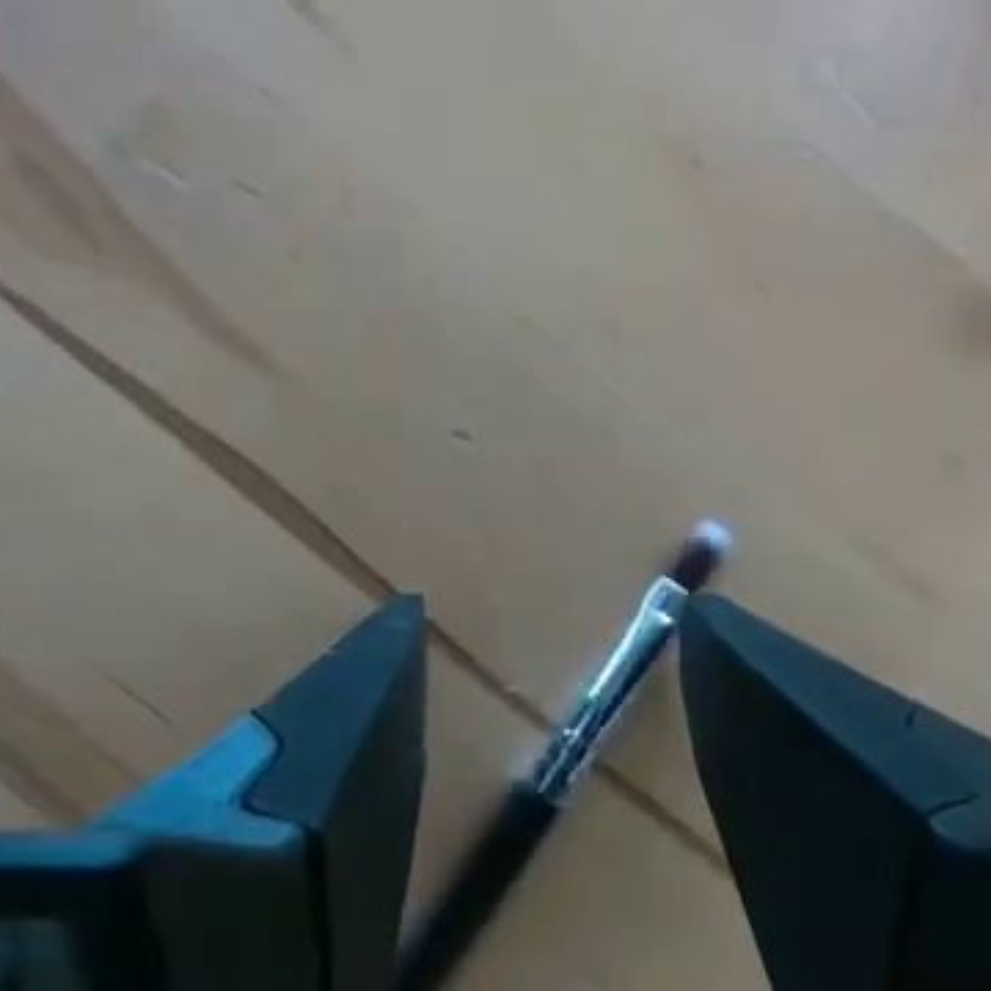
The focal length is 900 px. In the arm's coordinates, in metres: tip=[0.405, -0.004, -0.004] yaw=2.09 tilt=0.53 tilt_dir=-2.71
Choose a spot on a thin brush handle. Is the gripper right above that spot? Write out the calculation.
Thin brush handle: pixel (524, 821)
Where the gripper would land: (568, 638)
Offset right in the image ≈ -0.005 m
Offset up in the image ≈ -0.021 m
Image right, in the arm's axes = (cos(yaw), sin(yaw)) = (cos(2.09), sin(2.09)) = (-0.496, 0.868)
Image up, in the arm's axes = (-sin(yaw), cos(yaw)) = (-0.868, -0.496)
Move = offset right × image right + offset up × image up = -0.005 × (-0.496, 0.868) + (-0.021) × (-0.868, -0.496) = (0.021, 0.006) m
New position = tip + move = (0.405, -0.004) + (0.021, 0.006) = (0.426, 0.002) m
Length of the move = √(0.021² + 0.006²) = 0.022 m
Lined up (within 0.02 m)? 0.022 ≥ 0.02, so no
